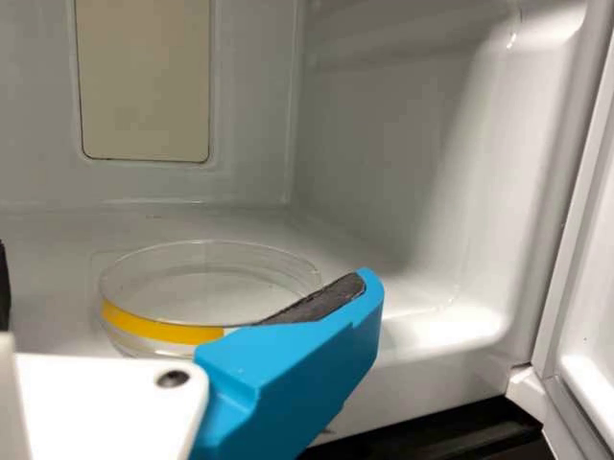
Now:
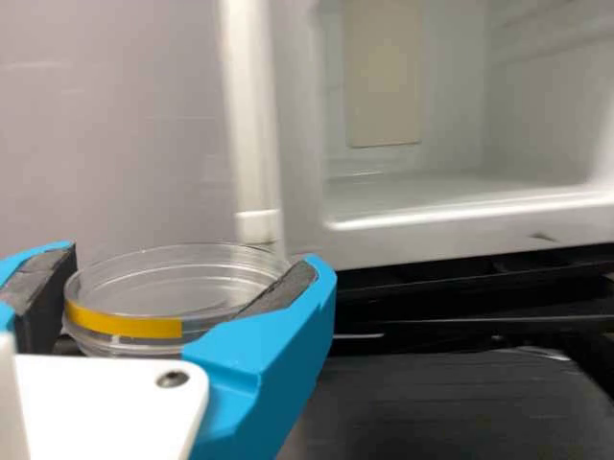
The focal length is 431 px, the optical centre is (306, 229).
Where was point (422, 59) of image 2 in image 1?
[212, 40]
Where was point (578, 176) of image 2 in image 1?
[401, 263]
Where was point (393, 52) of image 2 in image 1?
[166, 19]
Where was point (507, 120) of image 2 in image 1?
[323, 150]
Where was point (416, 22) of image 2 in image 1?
out of view
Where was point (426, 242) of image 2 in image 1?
out of view
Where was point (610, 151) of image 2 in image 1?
[450, 242]
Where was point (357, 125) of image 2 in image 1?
[106, 126]
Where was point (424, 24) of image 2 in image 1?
out of view
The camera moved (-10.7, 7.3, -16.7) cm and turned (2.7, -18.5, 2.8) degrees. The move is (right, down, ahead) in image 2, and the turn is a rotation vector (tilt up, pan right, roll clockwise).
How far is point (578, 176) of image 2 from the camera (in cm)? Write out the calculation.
Same point in image 1: (401, 263)
Lens distortion: small
Corrected for the turn = (401, 263) rotated by (-2.7, 18.5, -2.8) degrees = (568, 281)
Parallax in y = 281 − 176 = 105 px
Pixels from centre = 281 − 229 = 52 px
Depth = (focal length × move down − pixels from centre × move ahead) / parallax = (431 × 7.3 − 52 × (-16.7)) / 105 = (3146.3 − (-868.4)) / 105 = 4014.7 / 105 = 38.2 cm
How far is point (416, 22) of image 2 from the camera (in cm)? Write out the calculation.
Same point in image 1: out of view, so can't triangulate
Depth ≈ 51.6 cm
